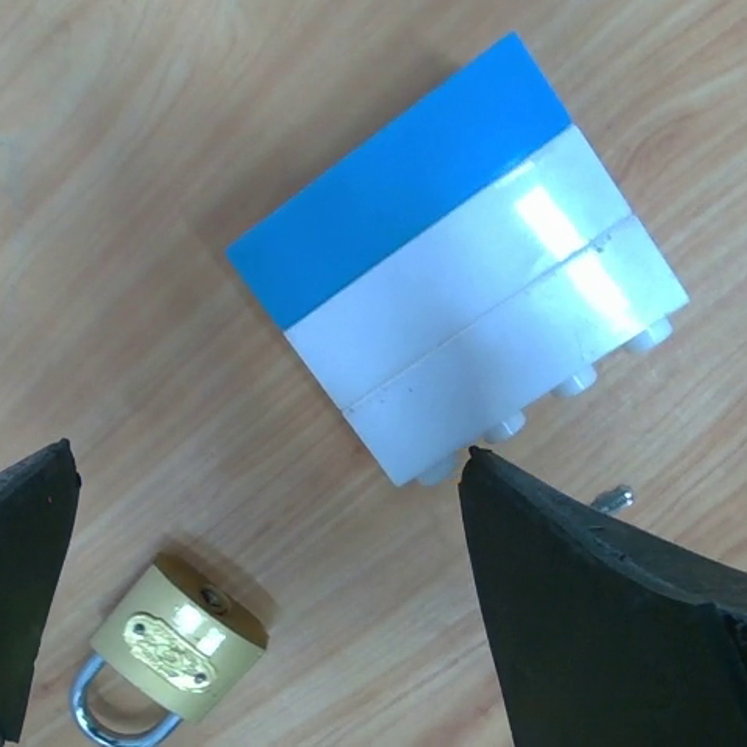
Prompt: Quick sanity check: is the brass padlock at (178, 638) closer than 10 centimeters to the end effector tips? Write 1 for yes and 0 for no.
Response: 1

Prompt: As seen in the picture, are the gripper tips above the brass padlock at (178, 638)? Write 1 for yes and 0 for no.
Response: 1

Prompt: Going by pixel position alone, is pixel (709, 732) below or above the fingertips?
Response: below

